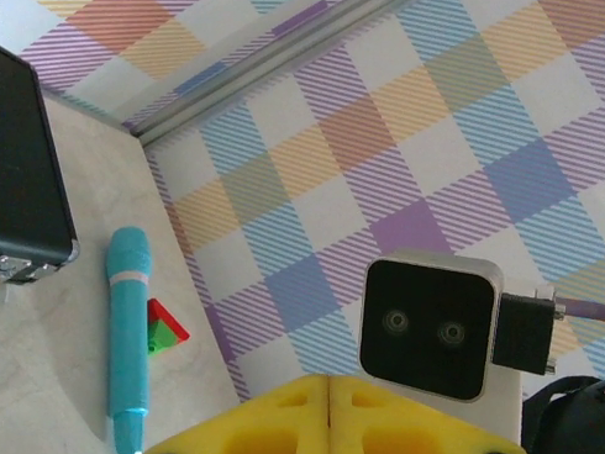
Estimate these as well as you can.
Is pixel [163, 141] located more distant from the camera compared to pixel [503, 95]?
Yes.
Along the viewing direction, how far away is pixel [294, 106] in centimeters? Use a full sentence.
The range from the camera to pixel [294, 106] is 74.2 cm.
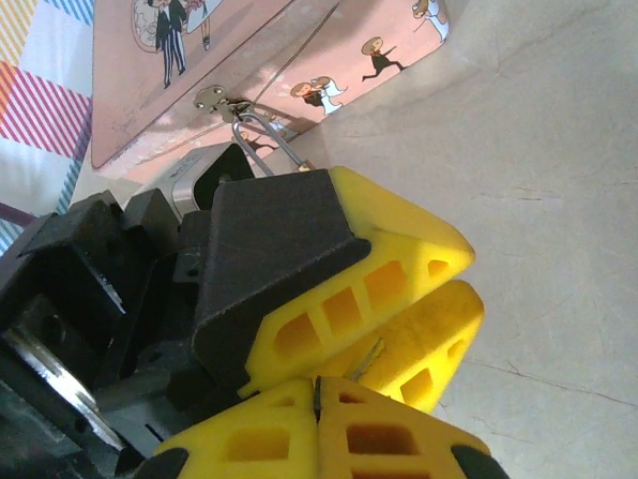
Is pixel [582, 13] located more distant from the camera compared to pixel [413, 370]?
Yes.
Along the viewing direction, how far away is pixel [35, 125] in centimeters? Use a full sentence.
The range from the camera to pixel [35, 125] is 53.6 cm.
